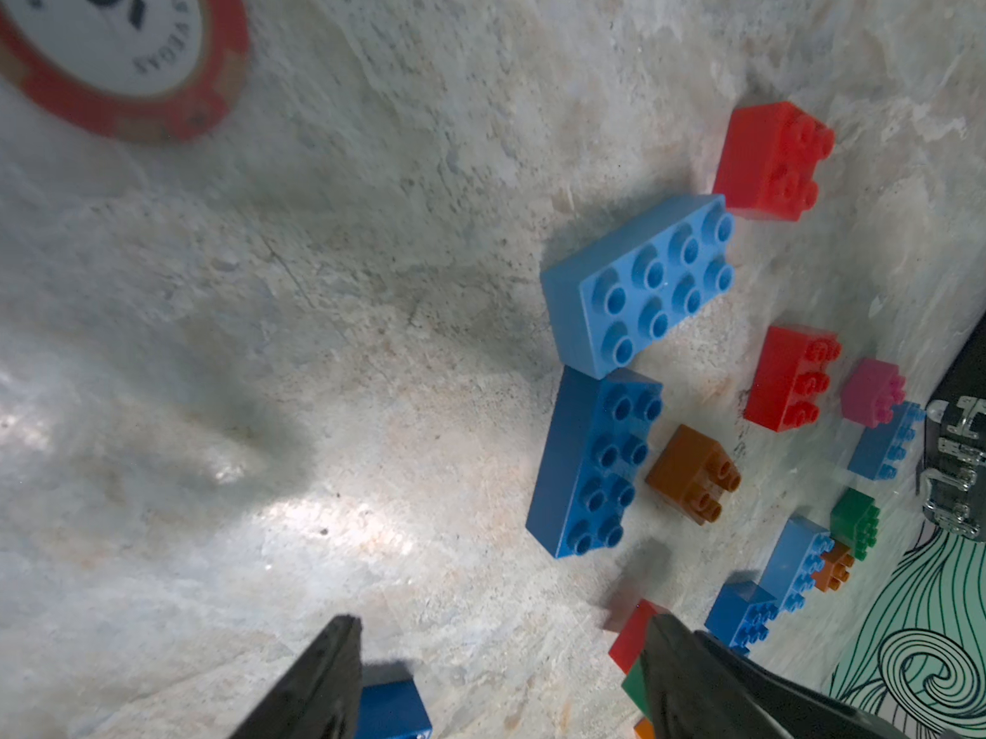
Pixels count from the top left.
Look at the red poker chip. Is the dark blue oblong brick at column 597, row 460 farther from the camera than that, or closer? farther
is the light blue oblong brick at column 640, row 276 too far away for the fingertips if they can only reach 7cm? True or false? true
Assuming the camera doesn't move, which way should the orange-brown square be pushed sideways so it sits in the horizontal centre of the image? left
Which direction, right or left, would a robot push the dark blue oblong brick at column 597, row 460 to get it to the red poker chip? left
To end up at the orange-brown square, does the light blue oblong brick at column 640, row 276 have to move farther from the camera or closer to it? farther
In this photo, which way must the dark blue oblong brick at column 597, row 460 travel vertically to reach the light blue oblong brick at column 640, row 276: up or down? up
